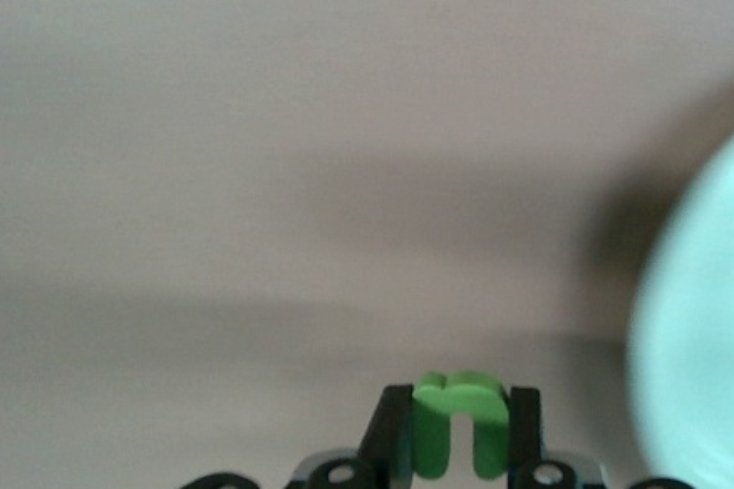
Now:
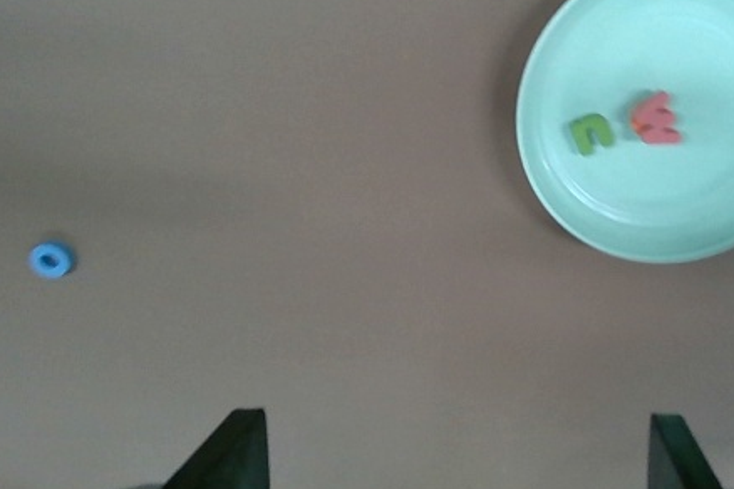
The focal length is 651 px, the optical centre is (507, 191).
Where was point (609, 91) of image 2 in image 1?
out of view
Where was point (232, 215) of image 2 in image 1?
[46, 471]
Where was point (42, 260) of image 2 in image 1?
out of view
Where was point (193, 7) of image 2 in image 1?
[17, 57]
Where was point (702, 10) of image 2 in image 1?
out of view
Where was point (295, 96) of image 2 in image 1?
[214, 249]
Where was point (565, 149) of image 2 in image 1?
[704, 374]
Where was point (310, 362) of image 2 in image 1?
out of view
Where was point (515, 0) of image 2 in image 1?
[652, 110]
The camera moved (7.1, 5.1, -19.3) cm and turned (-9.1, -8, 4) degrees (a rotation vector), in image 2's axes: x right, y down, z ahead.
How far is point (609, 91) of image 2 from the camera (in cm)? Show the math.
Match in image 1: out of view, so can't triangulate
Depth by eye ≈ 41.4 cm
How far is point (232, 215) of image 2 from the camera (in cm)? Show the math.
Match in image 1: (46, 471)
Lens distortion: small
With the camera's turn undone = (46, 471) rotated by (9.1, 8, -4) degrees = (205, 363)
Parallax in y = 363 - 215 = 148 px
Pixels from centre = 363 - 191 = 172 px
Depth = (focal length * move down - pixels from centre * move ahead) / parallax = (651 * 5.1 - 172 * (-19.3)) / 148 = (3320.1 - (-3319.6)) / 148 = 6639.7 / 148 = 44.9 cm
